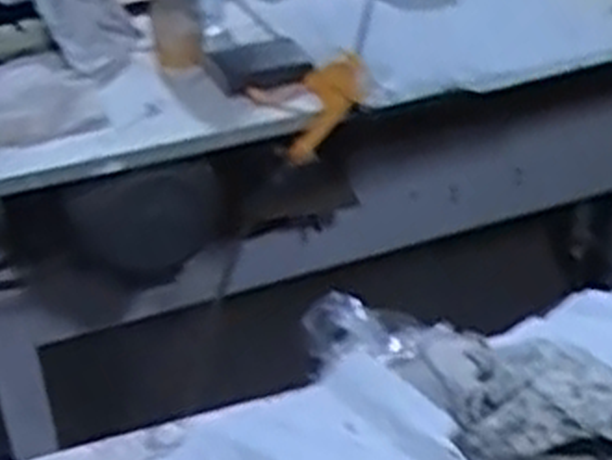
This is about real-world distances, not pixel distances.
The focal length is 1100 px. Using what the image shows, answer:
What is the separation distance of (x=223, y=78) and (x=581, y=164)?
0.937m

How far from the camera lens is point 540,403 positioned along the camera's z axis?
2.287ft

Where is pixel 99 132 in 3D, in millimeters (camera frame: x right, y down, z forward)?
(-214, -101, 1139)

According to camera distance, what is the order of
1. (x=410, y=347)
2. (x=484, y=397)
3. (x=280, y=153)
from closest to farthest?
(x=484, y=397) → (x=410, y=347) → (x=280, y=153)

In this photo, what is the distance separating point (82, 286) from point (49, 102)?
429mm

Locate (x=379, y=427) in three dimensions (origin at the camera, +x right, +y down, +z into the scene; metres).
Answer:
(0.050, 0.136, 0.753)

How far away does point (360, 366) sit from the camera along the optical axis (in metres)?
0.783

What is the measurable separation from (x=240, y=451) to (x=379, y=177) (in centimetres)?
107.4

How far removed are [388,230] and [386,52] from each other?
29.87 inches

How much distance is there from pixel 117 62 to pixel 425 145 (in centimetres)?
62.6

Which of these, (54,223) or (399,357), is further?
(54,223)

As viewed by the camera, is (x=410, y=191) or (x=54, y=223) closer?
(x=54, y=223)

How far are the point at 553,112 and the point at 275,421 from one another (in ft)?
3.871

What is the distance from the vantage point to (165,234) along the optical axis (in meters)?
1.351

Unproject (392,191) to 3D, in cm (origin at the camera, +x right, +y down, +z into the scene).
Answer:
(14.0, -6.1, 181.3)

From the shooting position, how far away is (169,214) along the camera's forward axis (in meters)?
1.300

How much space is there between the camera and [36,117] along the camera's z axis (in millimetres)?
1127

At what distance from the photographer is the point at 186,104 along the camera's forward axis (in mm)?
1215

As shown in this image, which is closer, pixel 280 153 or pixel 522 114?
pixel 280 153

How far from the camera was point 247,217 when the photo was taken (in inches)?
60.77

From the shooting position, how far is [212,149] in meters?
1.152

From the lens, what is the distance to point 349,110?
1156 mm

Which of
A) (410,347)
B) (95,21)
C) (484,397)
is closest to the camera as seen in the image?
(484,397)
